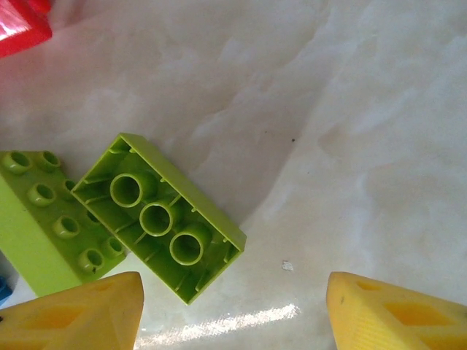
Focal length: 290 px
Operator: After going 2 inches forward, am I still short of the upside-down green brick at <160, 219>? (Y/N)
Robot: N
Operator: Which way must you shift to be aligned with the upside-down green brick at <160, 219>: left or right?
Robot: Left, no doubt.
